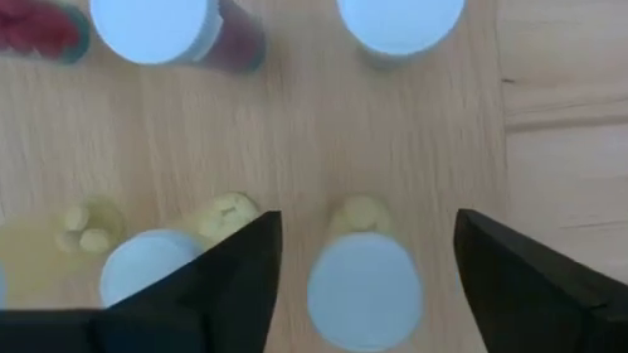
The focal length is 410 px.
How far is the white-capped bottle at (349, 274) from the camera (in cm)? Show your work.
Physical size ~ 2.4 cm
Edges: (310, 274), (418, 274)
Size in pixels = 418 - 310 = 108 px
Depth = focal length * physical size / size in pixels = 410 * 2.4 / 108 = 9.1 cm
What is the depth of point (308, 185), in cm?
15.2
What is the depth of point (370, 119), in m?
0.15
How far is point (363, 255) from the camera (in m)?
0.09
